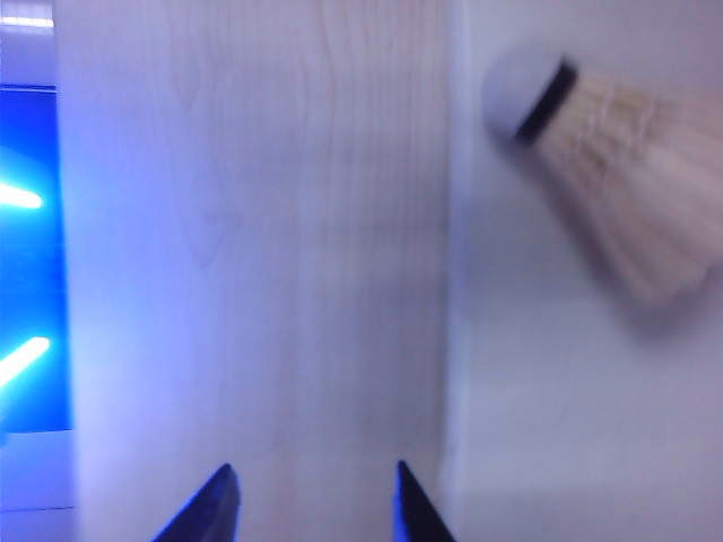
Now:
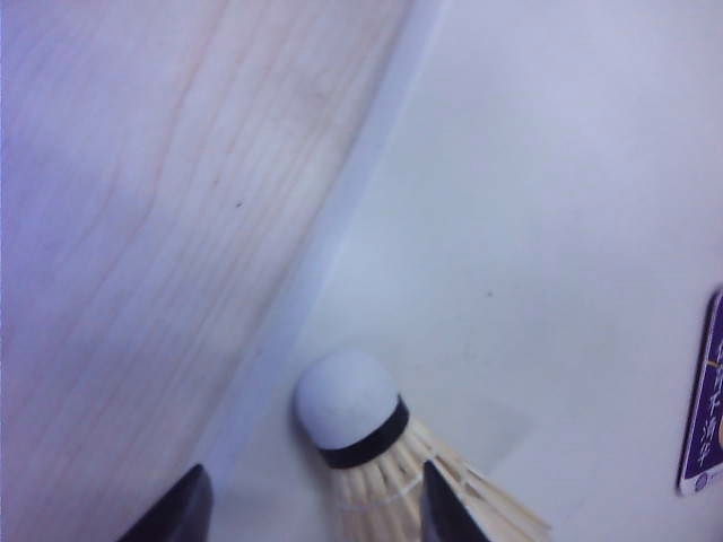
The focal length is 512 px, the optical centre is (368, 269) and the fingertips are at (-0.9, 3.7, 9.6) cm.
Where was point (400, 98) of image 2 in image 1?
out of view
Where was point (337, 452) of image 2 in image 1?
[527, 125]
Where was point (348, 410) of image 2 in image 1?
[518, 86]
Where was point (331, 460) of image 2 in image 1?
[527, 136]
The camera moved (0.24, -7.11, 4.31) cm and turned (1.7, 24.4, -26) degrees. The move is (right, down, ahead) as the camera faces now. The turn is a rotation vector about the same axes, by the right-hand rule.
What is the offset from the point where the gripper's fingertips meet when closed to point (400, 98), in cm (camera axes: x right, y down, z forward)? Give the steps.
Match in image 1: out of view, so can't triangulate
Estimated depth ≈ 14.3 cm
Right of the camera = (x - centre x) · depth / focal length = (400 - 368) · 14.3 / 512 = 0.9 cm
Down from the camera = (y - centre y) · depth / focal length = (98 - 269) · 14.3 / 512 = -4.8 cm
From the fingertips = (right, down, depth) - fingertips = (0.9, -4.8, 14.3) - (-0.9, 3.7, 9.6) = (1.8, -8.5, 4.7) cm
If I closed now, would that point be between the fingertips? no
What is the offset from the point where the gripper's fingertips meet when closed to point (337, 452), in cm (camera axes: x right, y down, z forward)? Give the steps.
Match in image 1: (527, 125)
Lens distortion: small
With the camera's turn undone = (527, 125) rotated by (-1.7, -24.4, 26) degrees = (351, 180)
Shift in y = 180 - 452 = -272 px
Pixels from centre = 180 - 269 = -89 px
Depth = (focal length · move down - pixels from centre · move ahead) / shift = (512 · (-7.11) - (-89) · 4.31) / (-272) = (-3640.32 - (-383.59)) / (-272) = -3256.73 / (-272) = 12.0 cm
Right of the camera = (x - centre x) · depth / focal length = (337 - 368) · 12.0 / 512 = -0.7 cm
Down from the camera = (y - centre y) · depth / focal length = (452 - 269) · 12.0 / 512 = 4.3 cm
From the fingertips = (right, down, depth) - fingertips = (-0.7, 4.3, 12.0) - (-0.9, 3.7, 9.6) = (0.2, 0.6, 2.4) cm
If I closed now, would that point be between the fingertips? no
